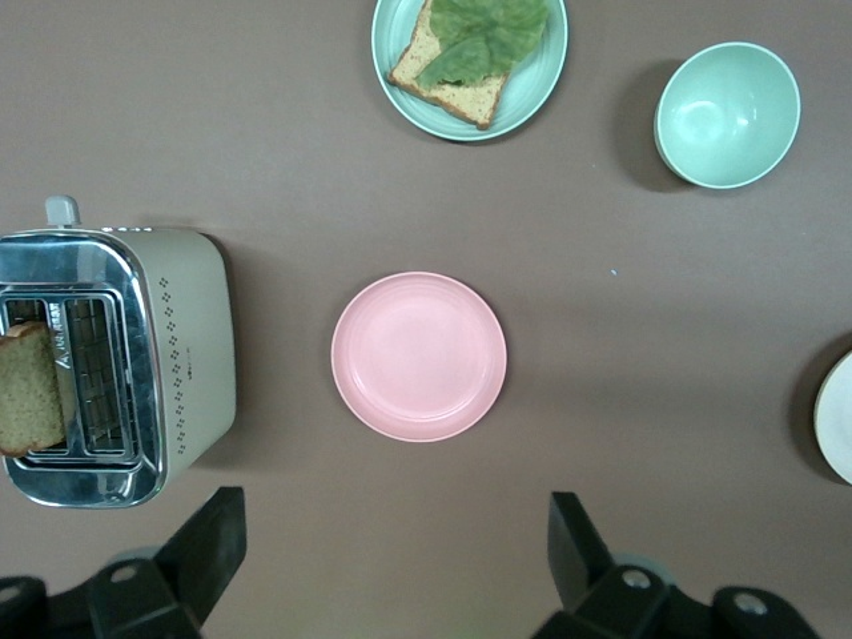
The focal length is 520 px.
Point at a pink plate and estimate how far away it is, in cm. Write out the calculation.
Location: (420, 354)
Edge pixels: (330, 357), (506, 357)
Size in pixels = 506 - 330 = 176 px
Physical size ~ 20.3 cm
Depth = focal length * physical size / size in pixels = 520 * 20.3 / 176 = 60.0 cm
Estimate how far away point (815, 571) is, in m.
0.618
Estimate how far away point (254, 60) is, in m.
0.558
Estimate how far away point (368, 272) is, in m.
0.593
